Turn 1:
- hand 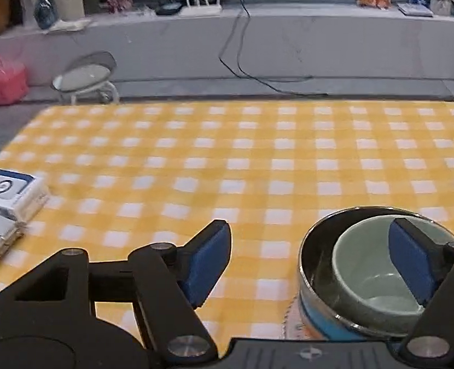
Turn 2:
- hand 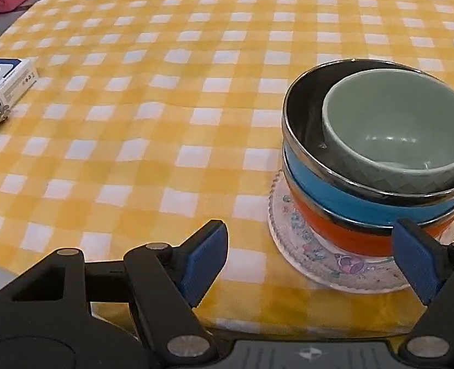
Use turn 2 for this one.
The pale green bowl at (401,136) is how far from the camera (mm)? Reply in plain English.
About 233 millimeters.
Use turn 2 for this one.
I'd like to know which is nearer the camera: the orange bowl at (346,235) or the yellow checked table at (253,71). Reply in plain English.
The orange bowl is nearer.
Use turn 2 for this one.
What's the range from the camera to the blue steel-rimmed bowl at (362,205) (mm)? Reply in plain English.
Around 191 millimeters.
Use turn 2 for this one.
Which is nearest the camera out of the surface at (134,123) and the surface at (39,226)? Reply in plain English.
The surface at (39,226) is closer.
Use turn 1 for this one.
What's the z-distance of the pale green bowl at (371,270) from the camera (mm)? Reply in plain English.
Approximately 271 millimeters.
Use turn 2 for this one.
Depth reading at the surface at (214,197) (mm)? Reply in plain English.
Its depth is about 329 millimeters.
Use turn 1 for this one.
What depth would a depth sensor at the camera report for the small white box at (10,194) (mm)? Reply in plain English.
It's roughly 486 millimeters from the lens.
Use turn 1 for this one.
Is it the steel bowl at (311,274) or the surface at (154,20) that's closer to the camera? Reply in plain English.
Pretty sure it's the steel bowl at (311,274).
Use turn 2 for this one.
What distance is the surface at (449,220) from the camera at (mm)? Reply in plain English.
Roughly 199 millimeters from the viewpoint.
